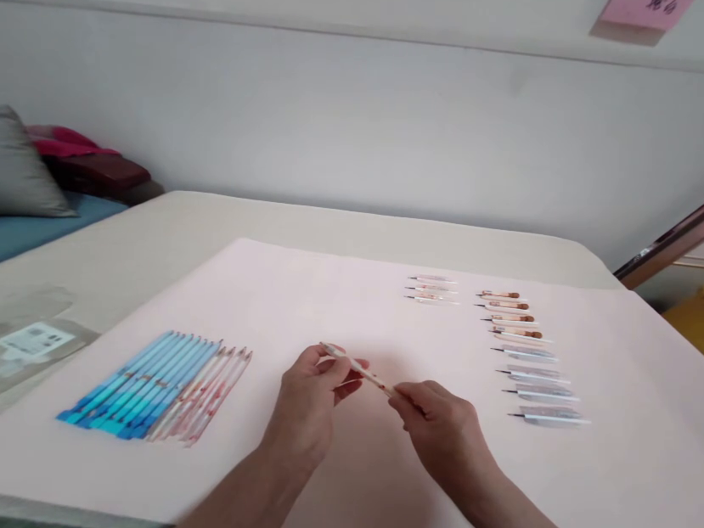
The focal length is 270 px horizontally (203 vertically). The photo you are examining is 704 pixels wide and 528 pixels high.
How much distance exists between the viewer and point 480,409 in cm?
34.3

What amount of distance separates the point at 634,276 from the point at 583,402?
2.794ft

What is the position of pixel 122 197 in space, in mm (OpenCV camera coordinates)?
(-632, -246, 794)

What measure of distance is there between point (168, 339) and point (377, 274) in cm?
38.5

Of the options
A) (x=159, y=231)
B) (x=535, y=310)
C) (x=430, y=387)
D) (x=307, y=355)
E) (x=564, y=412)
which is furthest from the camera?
(x=159, y=231)

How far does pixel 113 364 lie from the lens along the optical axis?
1.234 ft

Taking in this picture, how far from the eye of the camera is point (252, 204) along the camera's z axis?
0.755 metres

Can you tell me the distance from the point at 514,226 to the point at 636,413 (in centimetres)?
58.9

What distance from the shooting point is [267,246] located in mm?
641

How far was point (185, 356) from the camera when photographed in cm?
39.2

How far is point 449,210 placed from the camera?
2.485 feet

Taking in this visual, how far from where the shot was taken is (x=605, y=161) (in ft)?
2.109

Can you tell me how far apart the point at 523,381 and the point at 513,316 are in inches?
6.08

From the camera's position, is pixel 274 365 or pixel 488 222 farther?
pixel 488 222

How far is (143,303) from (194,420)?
27.6 centimetres

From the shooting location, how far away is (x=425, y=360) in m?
0.405

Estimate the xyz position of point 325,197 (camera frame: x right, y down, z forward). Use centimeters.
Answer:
(-7.6, -26.5, 80.8)

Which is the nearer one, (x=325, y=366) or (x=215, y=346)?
(x=325, y=366)

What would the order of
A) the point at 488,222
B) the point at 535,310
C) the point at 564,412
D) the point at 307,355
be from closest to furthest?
the point at 307,355, the point at 564,412, the point at 535,310, the point at 488,222

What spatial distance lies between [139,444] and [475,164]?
897mm

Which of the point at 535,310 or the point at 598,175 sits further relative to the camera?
the point at 598,175

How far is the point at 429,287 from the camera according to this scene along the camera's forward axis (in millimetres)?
543

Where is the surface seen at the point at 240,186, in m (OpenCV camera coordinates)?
(-0.332, -0.312, 0.836)
